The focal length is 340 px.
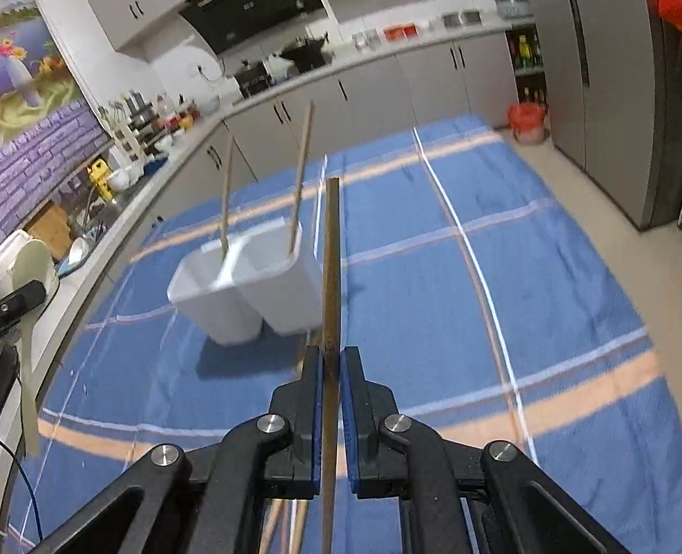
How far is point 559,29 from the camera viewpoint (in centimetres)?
104.6

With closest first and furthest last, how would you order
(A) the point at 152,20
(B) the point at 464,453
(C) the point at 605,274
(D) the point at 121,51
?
(B) the point at 464,453
(C) the point at 605,274
(A) the point at 152,20
(D) the point at 121,51

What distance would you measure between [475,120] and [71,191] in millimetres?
1817

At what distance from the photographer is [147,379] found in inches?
15.16

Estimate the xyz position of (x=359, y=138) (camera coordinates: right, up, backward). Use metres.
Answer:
(0.128, 0.917, -2.139)

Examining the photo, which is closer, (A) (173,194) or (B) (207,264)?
(B) (207,264)

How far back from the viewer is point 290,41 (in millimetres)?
2087

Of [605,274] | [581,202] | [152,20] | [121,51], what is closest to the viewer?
[605,274]

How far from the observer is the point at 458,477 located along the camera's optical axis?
0.210 ft

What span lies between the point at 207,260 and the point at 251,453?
33.2cm

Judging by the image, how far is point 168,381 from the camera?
37.0cm

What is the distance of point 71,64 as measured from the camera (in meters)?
1.26

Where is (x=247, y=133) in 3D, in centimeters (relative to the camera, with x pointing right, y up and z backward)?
(-62.0, 96.0, -208.6)

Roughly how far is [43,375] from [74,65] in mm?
1885

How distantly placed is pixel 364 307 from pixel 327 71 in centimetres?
195.8

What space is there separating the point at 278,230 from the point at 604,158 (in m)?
1.66

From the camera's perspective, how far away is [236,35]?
193.7cm

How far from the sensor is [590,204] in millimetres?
1308

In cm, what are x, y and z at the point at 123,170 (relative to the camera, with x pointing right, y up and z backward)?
(-118.6, 57.9, -152.4)

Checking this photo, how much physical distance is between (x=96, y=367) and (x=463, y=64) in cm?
230.9

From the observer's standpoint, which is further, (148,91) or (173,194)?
(148,91)

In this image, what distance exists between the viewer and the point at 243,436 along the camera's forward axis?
0.233 feet

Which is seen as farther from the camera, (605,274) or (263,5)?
(263,5)
